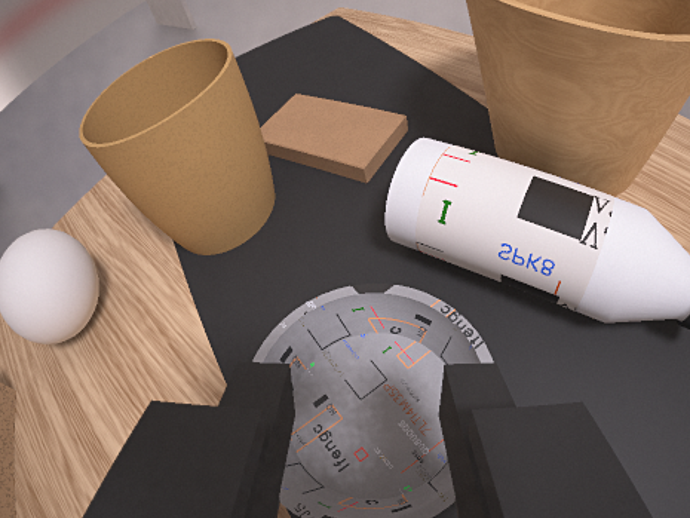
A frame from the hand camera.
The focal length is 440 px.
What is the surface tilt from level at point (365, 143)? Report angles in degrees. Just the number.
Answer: 0
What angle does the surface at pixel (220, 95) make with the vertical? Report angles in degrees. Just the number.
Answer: 0
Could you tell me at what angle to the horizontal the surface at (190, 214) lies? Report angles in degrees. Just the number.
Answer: 84
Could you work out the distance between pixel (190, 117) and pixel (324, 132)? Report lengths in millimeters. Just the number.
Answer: 110
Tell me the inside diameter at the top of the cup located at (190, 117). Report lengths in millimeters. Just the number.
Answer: 81
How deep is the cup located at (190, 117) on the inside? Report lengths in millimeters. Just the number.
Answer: 90
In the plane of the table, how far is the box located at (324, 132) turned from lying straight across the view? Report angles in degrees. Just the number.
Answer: 32
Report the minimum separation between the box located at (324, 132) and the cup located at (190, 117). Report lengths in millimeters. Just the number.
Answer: 13
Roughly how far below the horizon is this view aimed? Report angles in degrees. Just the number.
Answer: 53
